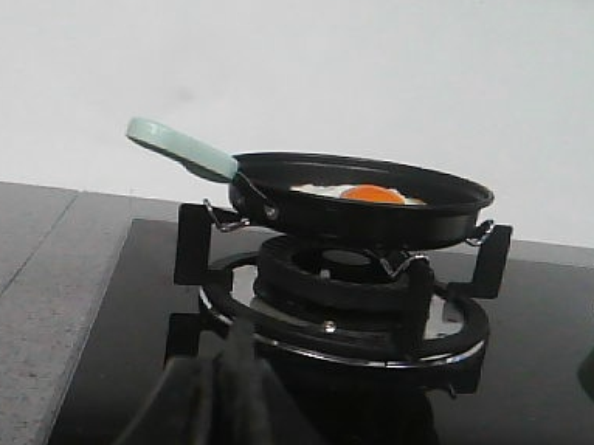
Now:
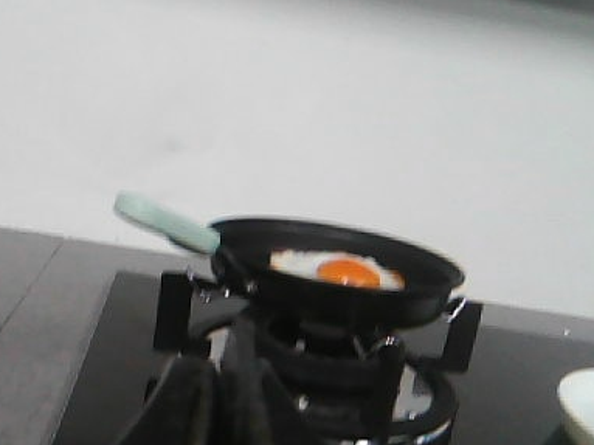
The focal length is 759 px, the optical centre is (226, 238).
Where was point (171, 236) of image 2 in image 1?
[186, 161]
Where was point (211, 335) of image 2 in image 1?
[233, 270]
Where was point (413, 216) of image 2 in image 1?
[434, 154]
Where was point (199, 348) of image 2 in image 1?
[220, 281]
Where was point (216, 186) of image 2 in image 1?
[230, 132]
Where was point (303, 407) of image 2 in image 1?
[331, 330]
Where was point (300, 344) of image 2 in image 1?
[324, 273]
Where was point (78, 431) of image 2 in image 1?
[102, 358]
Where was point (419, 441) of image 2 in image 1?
[452, 360]
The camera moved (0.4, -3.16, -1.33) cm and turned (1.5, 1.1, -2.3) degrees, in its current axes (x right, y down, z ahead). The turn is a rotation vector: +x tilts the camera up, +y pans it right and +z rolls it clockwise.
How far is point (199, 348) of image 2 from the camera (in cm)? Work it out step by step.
Match in image 1: (220, 281)
Lens distortion: small
Corrected for the turn = (220, 281) rotated by (-1.5, -1.1, 2.3) degrees = (203, 300)
Shift in y = 300 − 348 = -48 px
Pixels from centre = 300 − 238 = 62 px
Depth = (focal length × move down − pixels from centre × move ahead) ÷ shift = (759 × (-3.16) − 62 × (-1.33)) ÷ (-48) = (-2398.44 − (-82.46)) ÷ (-48) = -2315.98 ÷ (-48) = 48.2 cm
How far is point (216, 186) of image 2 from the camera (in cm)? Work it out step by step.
Match in image 1: (230, 132)
Lens distortion: small
Corrected for the turn = (230, 132) rotated by (-1.5, -1.1, 2.3) degrees = (219, 152)
Shift in y = 152 − 186 = -34 px
Pixels from centre = 152 − 238 = -86 px
Depth = (focal length × move down − pixels from centre × move ahead) ÷ shift = (759 × (-3.16) − (-86) × (-1.33)) ÷ (-34) = (-2398.44 − 114.38) ÷ (-34) = -2512.82 ÷ (-34) = 73.9 cm
